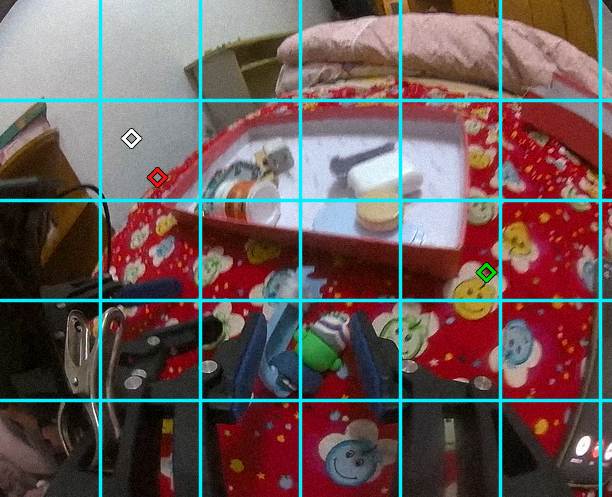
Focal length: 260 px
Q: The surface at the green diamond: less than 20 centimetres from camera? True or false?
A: true
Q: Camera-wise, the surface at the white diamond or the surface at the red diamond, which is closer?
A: the surface at the white diamond
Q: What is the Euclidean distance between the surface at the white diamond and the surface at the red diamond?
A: ~28.9 centimetres
